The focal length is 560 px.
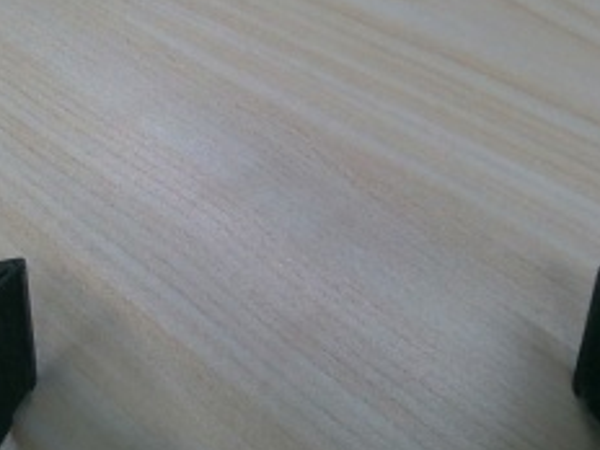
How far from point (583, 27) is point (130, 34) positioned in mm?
110

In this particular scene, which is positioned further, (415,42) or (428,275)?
(415,42)

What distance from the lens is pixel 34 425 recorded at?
0.296 ft

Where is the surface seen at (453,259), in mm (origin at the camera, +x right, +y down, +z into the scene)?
(29, 7, 111)

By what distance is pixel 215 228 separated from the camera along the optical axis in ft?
0.36

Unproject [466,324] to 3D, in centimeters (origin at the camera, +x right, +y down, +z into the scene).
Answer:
(3.0, 1.8, 10.5)

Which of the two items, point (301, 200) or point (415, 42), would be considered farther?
point (415, 42)

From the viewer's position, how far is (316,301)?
105 millimetres

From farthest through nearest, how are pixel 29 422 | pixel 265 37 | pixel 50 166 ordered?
pixel 265 37
pixel 50 166
pixel 29 422

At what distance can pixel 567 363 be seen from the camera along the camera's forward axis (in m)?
0.10

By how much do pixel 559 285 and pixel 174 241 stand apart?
7.4 cm

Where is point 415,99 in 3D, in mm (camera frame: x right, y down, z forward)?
(25, -28, 129)

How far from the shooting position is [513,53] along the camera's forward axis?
0.454 ft

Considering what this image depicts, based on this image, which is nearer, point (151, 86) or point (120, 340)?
point (120, 340)

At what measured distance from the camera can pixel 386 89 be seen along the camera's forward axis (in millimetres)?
130

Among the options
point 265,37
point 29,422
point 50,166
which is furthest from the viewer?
point 265,37

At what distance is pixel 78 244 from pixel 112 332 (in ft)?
0.06

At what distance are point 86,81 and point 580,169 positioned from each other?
10.9 centimetres

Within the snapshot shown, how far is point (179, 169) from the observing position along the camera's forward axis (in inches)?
4.56

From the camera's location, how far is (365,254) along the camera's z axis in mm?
110

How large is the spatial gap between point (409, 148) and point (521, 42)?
0.04m

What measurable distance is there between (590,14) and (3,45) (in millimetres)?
143

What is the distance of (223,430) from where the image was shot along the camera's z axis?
93mm
